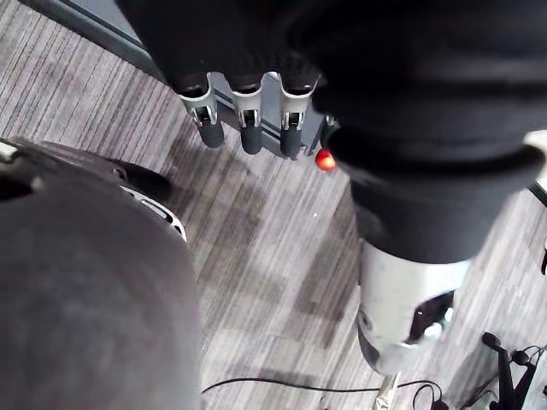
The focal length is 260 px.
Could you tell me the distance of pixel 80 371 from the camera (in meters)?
0.067

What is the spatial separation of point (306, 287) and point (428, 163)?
70.9cm

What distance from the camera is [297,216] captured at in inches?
27.18

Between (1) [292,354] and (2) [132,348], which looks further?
(1) [292,354]

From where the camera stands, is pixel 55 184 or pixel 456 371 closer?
pixel 55 184

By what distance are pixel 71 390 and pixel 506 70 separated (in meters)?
0.117

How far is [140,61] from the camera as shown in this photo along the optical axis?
0.465 meters

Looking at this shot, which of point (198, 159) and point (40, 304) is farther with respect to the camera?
point (198, 159)

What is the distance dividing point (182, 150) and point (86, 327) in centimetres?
55.2

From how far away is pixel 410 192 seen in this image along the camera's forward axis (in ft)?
0.219

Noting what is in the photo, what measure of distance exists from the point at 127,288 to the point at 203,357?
676 millimetres

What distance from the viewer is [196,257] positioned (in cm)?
61.7

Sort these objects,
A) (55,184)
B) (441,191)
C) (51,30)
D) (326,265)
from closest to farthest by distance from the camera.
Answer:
(441,191)
(55,184)
(51,30)
(326,265)

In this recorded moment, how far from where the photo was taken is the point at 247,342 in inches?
27.51

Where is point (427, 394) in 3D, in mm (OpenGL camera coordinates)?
(565, -695, -1004)

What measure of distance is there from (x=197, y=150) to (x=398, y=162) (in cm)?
57.8

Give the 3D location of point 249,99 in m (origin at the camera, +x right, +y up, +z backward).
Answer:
(-0.017, 0.063, -0.145)

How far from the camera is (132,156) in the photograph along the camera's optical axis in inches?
21.32

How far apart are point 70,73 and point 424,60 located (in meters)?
0.649

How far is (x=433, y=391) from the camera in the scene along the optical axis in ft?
3.330

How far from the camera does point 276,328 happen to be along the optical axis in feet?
2.370

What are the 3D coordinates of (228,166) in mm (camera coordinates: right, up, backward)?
(-123, 110, -613)

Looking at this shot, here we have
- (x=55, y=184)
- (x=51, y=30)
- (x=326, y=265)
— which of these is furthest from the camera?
(x=326, y=265)
